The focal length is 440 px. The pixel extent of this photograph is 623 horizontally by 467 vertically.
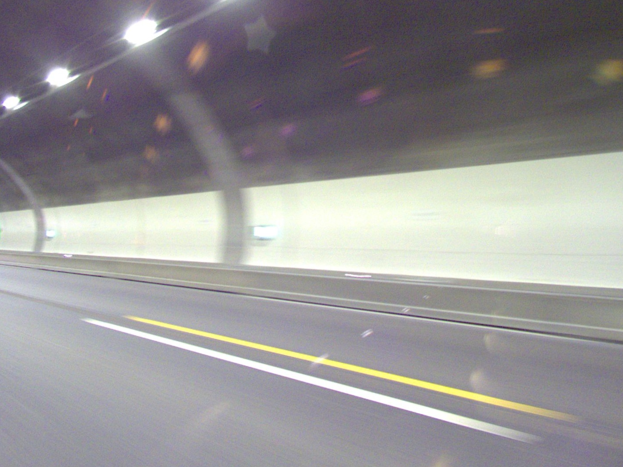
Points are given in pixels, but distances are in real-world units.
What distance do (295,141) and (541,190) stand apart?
288 inches

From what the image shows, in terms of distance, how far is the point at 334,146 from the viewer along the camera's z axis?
1413 centimetres

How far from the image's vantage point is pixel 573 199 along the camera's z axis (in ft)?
35.9

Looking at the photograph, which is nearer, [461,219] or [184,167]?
[461,219]

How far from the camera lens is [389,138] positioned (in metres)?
13.0

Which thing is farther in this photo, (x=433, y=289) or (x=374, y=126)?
(x=374, y=126)

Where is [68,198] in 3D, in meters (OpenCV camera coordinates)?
(-15.12, -2.12, 26.14)

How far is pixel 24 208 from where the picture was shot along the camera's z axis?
101ft

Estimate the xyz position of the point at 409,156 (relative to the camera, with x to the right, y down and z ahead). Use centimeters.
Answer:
(281, -216, 1293)

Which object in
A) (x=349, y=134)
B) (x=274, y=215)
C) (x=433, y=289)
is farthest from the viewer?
(x=274, y=215)

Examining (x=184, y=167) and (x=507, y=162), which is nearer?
(x=507, y=162)

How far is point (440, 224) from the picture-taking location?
12.8 meters

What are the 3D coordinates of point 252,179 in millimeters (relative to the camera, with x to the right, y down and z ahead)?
(-2317, -2017, 16818)

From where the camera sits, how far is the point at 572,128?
1056cm

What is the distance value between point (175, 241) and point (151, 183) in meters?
3.04

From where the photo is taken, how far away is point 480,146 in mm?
11785

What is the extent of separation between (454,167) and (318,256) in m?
5.25

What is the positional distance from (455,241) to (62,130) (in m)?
19.2

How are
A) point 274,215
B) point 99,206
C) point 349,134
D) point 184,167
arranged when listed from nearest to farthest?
point 349,134 < point 274,215 < point 184,167 < point 99,206

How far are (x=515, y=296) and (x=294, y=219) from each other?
1015cm

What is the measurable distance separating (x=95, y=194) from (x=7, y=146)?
699cm

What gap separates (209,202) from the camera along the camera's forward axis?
18614 mm

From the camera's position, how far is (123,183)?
2190 centimetres
